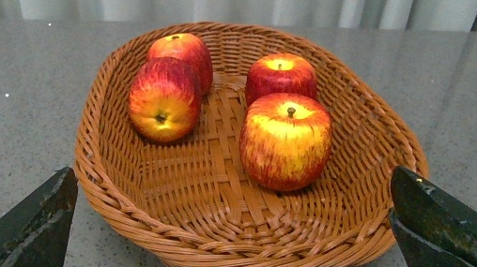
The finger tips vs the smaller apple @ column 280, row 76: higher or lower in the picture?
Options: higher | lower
lower
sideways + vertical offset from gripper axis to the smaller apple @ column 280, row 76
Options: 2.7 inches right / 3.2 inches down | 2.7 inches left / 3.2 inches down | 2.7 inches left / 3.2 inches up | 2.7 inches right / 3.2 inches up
2.7 inches right / 3.2 inches down
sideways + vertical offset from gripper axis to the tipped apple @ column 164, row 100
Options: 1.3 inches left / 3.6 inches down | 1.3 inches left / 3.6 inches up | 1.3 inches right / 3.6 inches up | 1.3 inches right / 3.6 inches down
1.3 inches left / 3.6 inches down
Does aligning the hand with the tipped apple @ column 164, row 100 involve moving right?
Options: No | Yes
No
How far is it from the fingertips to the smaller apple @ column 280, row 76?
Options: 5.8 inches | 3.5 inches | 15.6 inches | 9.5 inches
9.5 inches
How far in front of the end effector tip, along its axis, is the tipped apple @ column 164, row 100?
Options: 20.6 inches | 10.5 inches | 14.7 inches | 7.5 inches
7.5 inches
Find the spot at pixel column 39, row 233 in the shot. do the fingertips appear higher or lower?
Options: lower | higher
higher
